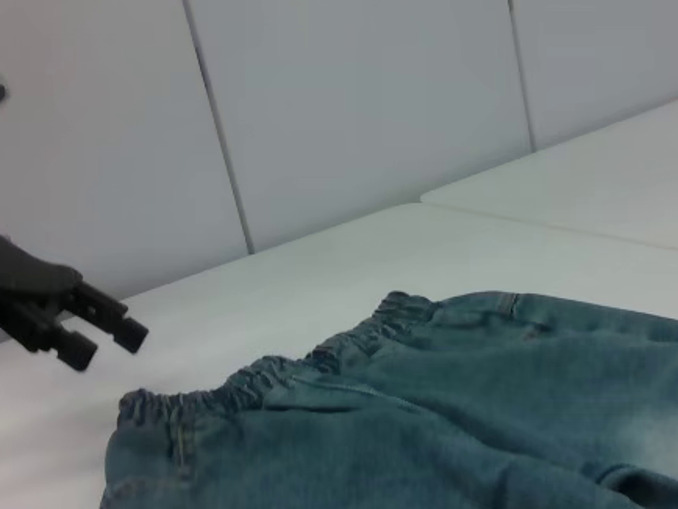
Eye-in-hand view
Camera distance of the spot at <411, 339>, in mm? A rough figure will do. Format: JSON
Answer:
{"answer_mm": 686}
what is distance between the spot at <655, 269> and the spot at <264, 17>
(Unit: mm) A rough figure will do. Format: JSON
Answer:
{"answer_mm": 525}
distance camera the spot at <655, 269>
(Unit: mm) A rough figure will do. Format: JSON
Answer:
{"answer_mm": 725}
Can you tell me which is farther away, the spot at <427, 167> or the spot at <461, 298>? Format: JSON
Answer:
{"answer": "spot at <427, 167>"}
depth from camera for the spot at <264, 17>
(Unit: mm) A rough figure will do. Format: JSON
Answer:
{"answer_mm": 1035}
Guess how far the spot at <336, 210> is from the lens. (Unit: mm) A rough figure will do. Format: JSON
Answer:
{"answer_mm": 1131}
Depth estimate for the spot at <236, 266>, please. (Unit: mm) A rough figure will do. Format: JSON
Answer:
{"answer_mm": 1051}
